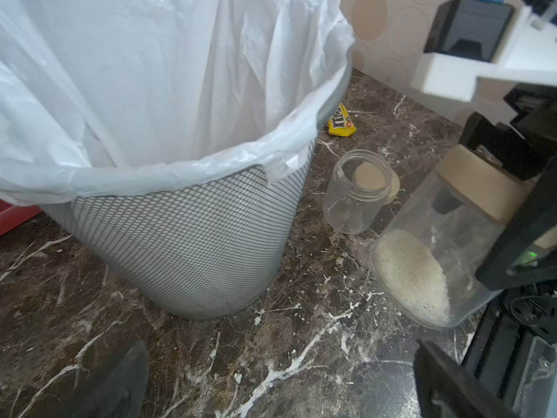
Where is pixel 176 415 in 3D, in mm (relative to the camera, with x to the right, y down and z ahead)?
(-110, 210, 297)

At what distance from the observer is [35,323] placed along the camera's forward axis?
337 mm

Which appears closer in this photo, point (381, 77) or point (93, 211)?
point (93, 211)

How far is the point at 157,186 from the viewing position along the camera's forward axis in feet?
0.362

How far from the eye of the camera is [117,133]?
0.993 feet

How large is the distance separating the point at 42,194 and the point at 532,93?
27.8cm

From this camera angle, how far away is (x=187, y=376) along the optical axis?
1.041 feet

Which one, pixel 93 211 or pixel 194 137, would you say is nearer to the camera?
pixel 93 211

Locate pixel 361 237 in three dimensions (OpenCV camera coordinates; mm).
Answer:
(136, 43, 436)

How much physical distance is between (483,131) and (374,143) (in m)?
0.379

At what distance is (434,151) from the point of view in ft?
1.837

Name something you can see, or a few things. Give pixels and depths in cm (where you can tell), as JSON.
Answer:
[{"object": "loose lid", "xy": [395, 190]}, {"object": "empty jar", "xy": [355, 195], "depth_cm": 35.7}, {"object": "held jar", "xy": [436, 246]}]

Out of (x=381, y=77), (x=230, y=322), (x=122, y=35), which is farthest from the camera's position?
(x=381, y=77)

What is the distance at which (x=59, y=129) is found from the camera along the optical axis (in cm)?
16.7

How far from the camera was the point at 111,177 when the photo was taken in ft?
0.351

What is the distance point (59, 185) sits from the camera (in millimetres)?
104

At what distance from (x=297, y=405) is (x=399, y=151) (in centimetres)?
46.5

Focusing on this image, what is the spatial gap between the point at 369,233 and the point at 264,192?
320 millimetres
